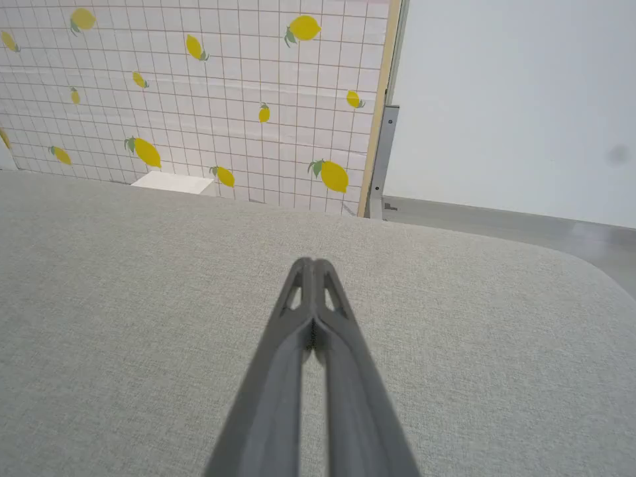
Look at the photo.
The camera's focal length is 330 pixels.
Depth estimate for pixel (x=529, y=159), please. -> Approx. 96.2 cm.
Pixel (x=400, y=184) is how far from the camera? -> Approx. 107.1 cm.
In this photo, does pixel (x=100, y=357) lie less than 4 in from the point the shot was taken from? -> No.
